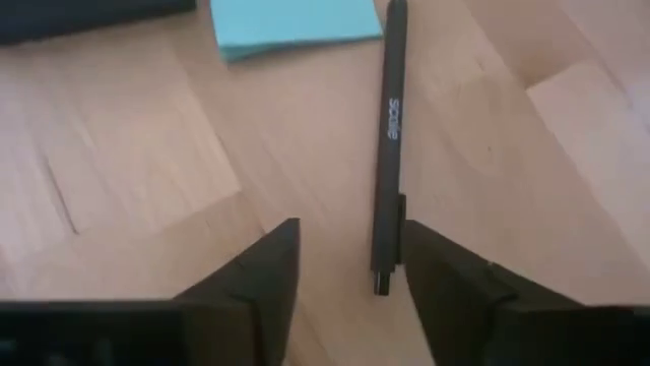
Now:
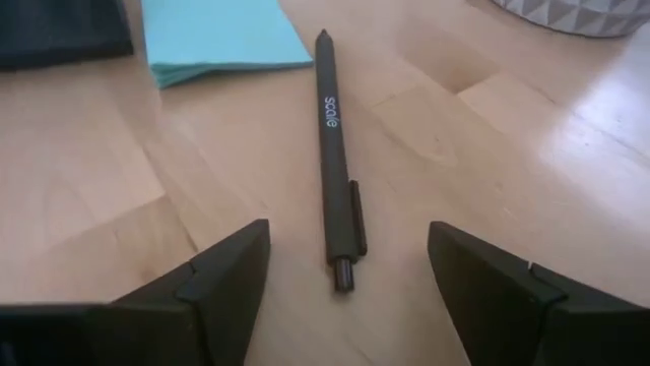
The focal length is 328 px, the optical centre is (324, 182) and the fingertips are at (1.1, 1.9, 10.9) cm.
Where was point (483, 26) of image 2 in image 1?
out of view
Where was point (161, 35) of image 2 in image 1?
[228, 6]
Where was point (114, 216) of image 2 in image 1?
[204, 205]
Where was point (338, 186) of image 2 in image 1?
[388, 199]
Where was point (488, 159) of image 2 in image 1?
[532, 175]
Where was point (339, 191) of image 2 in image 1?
[389, 203]
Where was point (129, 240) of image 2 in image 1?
[218, 230]
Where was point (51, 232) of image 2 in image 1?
[158, 214]
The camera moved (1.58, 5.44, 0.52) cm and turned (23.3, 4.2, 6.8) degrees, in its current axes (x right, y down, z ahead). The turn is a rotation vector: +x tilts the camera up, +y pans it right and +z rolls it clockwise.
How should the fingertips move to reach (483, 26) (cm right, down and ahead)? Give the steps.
Match in image 1: out of view, so can't triangulate
Depth ≈ 20.3 cm
Right of the camera ≈ 10.0 cm
Down from the camera ≈ -9.8 cm
Offset = (right, down, depth) - fingertips = (10.0, -9.8, 20.3) - (1.1, 1.9, 10.9) = (8.9, -11.7, 9.4) cm
Between the fingers? no
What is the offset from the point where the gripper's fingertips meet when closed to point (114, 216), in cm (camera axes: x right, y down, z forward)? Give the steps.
Match in image 1: (204, 205)
Lens distortion: small
Corrected for the turn = (204, 205) rotated by (-23.3, -4.2, -6.8) degrees = (170, 374)
Parallax in y = 374 - 216 = 158 px
Pixels from centre = 374 - 182 = 192 px
Depth = (focal length × move down - pixels from centre × move ahead) / parallax = (328 × 5.44 - 192 × 0.52) / 158 = (1784.32 - 99.84) / 158 = 1684.48 / 158 = 10.7 cm
Right of the camera = (x - centre x) × depth / focal length = (114 - 324) × 10.7 / 328 = -6.9 cm
Down from the camera = (y - centre y) × depth / focal length = (216 - 182) × 10.7 / 328 = 1.1 cm
Offset = (right, down, depth) - fingertips = (-6.9, 1.1, 10.7) - (1.1, 1.9, 10.9) = (-8.0, -0.8, -0.2) cm
Between the fingers? no
